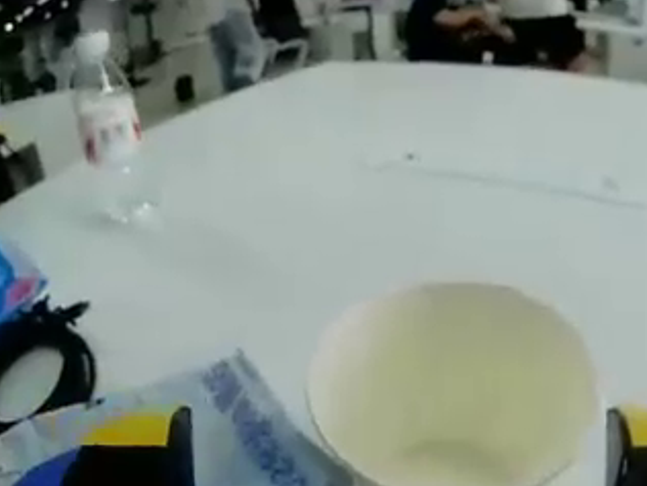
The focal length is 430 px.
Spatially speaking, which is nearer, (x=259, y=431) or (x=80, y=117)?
(x=259, y=431)

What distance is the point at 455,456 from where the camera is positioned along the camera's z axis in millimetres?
138

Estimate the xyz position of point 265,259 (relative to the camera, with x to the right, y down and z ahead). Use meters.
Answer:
(-0.040, 0.011, 0.296)

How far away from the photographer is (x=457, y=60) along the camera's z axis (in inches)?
84.98

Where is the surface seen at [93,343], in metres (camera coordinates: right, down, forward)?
(-0.145, 0.062, 0.239)

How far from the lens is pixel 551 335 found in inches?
4.04

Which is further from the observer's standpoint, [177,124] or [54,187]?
[177,124]

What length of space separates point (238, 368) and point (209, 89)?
188.80 inches

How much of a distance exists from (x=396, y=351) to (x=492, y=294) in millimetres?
32

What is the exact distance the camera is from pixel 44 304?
254 mm

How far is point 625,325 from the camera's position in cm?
18.5

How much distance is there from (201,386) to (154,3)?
17.670 feet

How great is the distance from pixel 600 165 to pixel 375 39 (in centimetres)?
343.4

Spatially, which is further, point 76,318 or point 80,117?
point 80,117

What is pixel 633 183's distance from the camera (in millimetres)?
313

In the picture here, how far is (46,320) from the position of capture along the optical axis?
242 mm

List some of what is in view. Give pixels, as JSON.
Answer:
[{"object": "pale paper cup", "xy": [449, 407]}]

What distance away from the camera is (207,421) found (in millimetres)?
172
